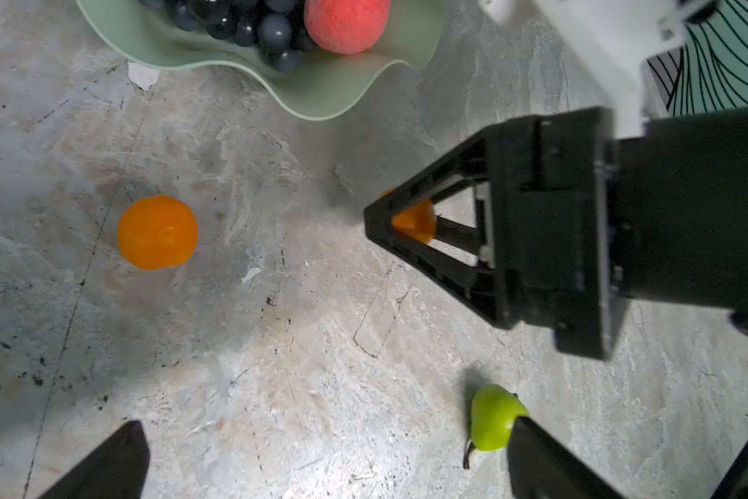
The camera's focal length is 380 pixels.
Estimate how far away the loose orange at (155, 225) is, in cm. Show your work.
Real size ≈ 2.8 cm
Endpoints: (150, 197), (164, 267)
Apparent size = √((164 - 150)² + (267 - 197)²) = 71 px
Depth = focal length · real size / apparent size = 380 · 2.8 / 71 = 15.0 cm
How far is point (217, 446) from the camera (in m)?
0.173
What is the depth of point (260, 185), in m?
0.209
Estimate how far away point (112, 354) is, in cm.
16.4
